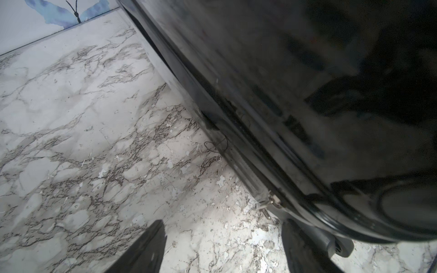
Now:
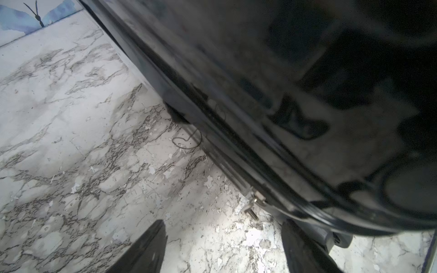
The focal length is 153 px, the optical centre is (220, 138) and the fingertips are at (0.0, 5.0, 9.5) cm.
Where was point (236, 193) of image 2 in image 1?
[246, 194]
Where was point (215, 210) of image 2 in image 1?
[225, 207]
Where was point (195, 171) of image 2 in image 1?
[209, 170]
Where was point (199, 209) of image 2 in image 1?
[210, 205]
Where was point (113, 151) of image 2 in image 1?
[136, 144]
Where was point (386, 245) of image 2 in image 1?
[386, 261]
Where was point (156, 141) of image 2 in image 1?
[175, 138]
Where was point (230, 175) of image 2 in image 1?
[243, 176]
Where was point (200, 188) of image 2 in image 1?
[212, 186]
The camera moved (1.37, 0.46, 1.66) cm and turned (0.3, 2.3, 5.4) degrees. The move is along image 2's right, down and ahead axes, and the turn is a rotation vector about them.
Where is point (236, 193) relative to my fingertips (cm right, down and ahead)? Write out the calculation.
In image 1: (246, 194)
Lens distortion: small
Corrected for the turn = (246, 194) rotated by (-0.3, -2.3, -5.4) degrees = (245, 192)
Shift in x = 245 − 236 = 9 px, too small to triangulate
Depth by eye ≈ 21.2 cm
Right of the camera ≈ 2.3 cm
Down from the camera ≈ 7.0 cm
From the fingertips = (right, down, depth) − fingertips = (2.3, 7.0, 21.2) − (0.0, 5.0, 9.5) = (2.3, 2.0, 11.7) cm
Between the fingers? no
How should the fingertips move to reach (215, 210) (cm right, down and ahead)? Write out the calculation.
In image 1: (225, 207)
Lens distortion: small
Corrected for the turn = (225, 207) rotated by (-0.3, -2.3, -5.4) degrees = (225, 207)
Shift in x = 225 − 215 = 10 px
Pixels from centre = 225 − 220 = 5 px
Depth = (focal length × move right − pixels from centre × move ahead) ÷ shift = (153 × 1.37 − 5 × 1.66) ÷ 10 = (209.61 − 8.3) ÷ 10 = 201.31 ÷ 10 = 20.1 cm
Right of the camera ≈ -0.6 cm
Down from the camera ≈ 8.8 cm
From the fingertips = (right, down, depth) − fingertips = (-0.6, 8.8, 20.1) − (0.0, 5.0, 9.5) = (-0.6, 3.8, 10.6) cm
Between the fingers? no
